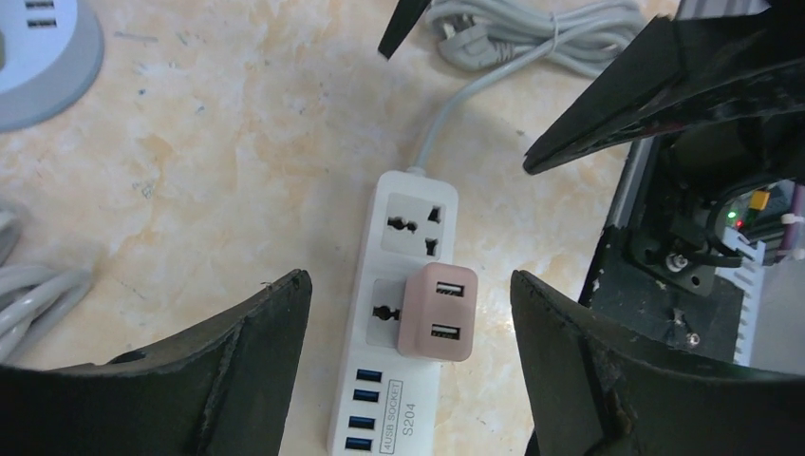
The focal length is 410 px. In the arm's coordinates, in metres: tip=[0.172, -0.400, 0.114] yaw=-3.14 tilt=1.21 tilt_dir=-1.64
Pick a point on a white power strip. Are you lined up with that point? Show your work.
White power strip: pixel (386, 394)
Spot straight below the gripper: (382, 308)
Offset right in the picture: about 0.004 m
Offset up in the picture: about -0.042 m
Picture right, in the arm's axes = (cos(yaw), sin(yaw)) = (cos(-3.14), sin(-3.14)) = (-1.000, -0.002)
Picture up, in the arm's axes = (-sin(yaw), cos(yaw)) = (0.002, -1.000)
Move = offset right * picture right + offset up * picture up = 0.004 * (-1.000, -0.002) + (-0.042) * (0.002, -1.000) = (-0.004, 0.042) m
New position = tip + move = (0.172, -0.400) + (-0.004, 0.042) = (0.168, -0.358) m
Length of the move = sqrt((-0.004)^2 + 0.042^2) = 0.042 m
Lined up (within 0.02 m)? 0.042 >= 0.02, so no
